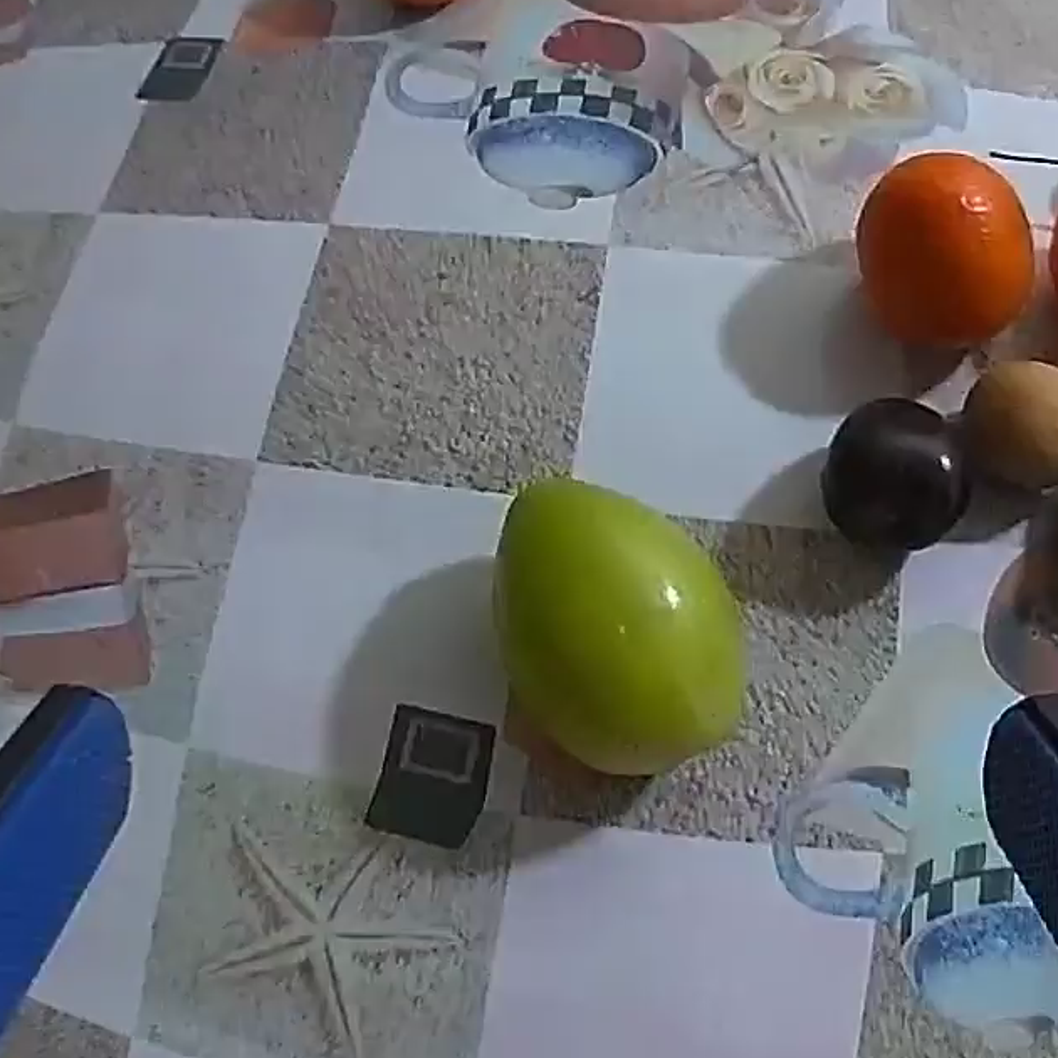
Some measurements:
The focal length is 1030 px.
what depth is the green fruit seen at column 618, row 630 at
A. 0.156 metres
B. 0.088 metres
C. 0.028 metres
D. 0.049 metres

A

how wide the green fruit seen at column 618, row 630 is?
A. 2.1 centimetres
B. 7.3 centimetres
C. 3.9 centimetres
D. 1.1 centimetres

C

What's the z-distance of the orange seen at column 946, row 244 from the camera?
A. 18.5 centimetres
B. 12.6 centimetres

A

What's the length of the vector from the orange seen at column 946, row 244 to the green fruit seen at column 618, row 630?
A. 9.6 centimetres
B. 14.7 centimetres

A

